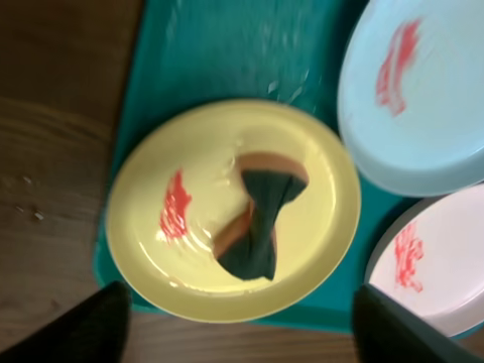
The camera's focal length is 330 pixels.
Aligning the TCP with the yellow-green plate near [167, 266] requires a shift to the left.
The separation between the fingertips and the turquoise tray near [239, 48] measures 16.5 cm.
